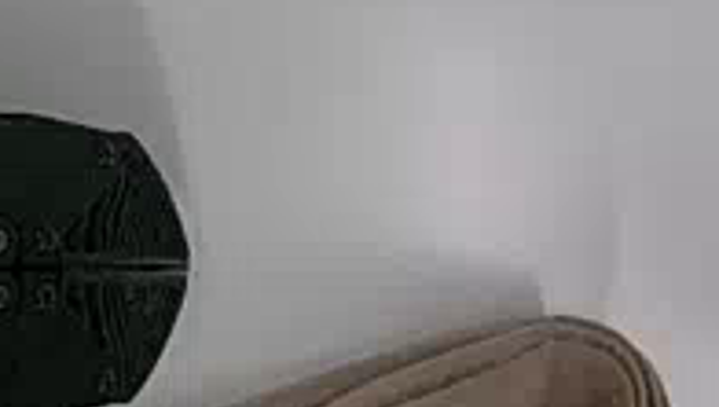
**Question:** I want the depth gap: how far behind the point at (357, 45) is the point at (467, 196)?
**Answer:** Something like 4.8cm.

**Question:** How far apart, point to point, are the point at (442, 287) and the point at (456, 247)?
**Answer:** It comes to 1.7cm.

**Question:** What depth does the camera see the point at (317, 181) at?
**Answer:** Roughly 25.3cm from the viewpoint.

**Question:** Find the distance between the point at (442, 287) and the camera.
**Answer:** It's about 30.3cm away.

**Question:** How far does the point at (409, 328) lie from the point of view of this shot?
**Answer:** Maybe 30.1cm.

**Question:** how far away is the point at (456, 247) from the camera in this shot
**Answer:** It's 29.8cm away.

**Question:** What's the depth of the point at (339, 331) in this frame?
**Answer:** 28.2cm or so.

